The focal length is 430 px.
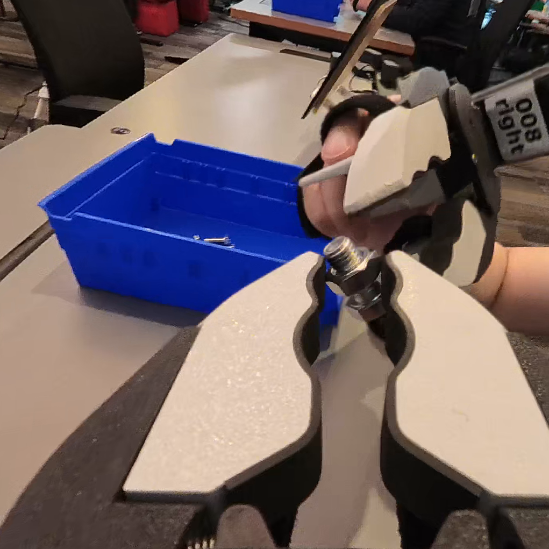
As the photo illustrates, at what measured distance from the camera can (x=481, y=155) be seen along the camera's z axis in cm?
21.5

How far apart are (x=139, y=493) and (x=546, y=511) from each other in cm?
5.8

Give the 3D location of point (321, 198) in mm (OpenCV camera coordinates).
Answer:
(30, -43, 245)

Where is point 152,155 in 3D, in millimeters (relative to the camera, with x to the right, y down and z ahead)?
(-148, -156, 619)

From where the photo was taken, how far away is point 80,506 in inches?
2.61

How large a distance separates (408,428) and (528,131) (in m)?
0.217

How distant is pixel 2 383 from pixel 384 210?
36.2cm

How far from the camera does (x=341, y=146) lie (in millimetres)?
197

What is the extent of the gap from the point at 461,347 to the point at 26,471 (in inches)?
14.37

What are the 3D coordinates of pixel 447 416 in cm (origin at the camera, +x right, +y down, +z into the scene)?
(3.1, 2.5, 7.0)

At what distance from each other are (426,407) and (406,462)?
1.1 cm

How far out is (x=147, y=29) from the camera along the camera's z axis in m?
4.535

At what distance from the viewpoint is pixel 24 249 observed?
56.7 centimetres

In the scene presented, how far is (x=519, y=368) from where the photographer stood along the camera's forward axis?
77 mm

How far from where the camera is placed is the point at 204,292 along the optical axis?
46.8 centimetres

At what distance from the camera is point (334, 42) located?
1840mm

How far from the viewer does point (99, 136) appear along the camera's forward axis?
2.753 feet
